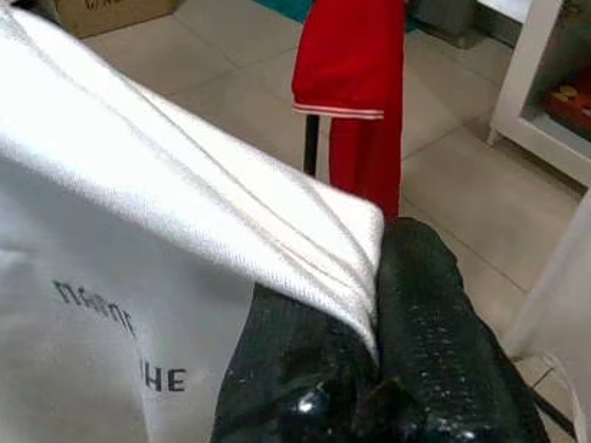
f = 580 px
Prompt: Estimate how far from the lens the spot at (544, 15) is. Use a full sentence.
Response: The spot at (544, 15) has a depth from the camera of 117.1 cm.

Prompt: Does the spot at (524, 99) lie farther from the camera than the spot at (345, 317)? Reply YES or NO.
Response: YES

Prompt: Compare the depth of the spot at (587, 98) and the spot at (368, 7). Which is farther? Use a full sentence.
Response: Of the spot at (587, 98) and the spot at (368, 7), the one farther from the camera is the spot at (587, 98).

